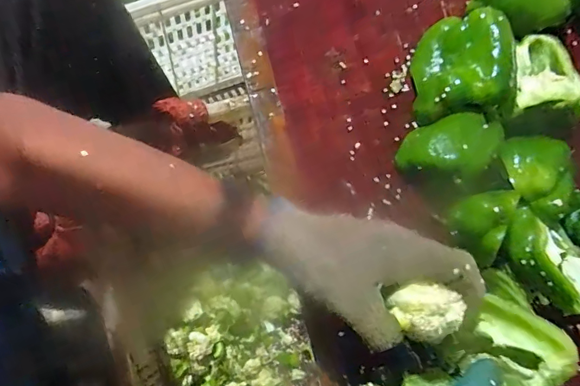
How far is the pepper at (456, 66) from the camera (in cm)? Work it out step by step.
Endpoints: (481, 7), (482, 112)
Actual span ≈ 11.0 cm
Apparent span = √((482 − 481)² + (112 − 7)²) = 105 px
Focal length ≈ 410 px
Depth = focal length × actual span ÷ apparent span = 410 × 11.0 ÷ 105 = 43.0 cm
